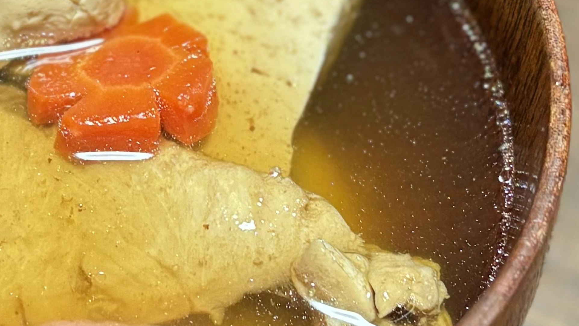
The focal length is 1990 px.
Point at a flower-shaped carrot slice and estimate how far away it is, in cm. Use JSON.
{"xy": [128, 89], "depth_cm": 25.6}
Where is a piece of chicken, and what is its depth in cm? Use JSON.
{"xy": [16, 244], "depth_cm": 24.6}
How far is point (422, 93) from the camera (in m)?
0.27
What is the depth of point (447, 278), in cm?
24.5
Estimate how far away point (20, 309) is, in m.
0.24
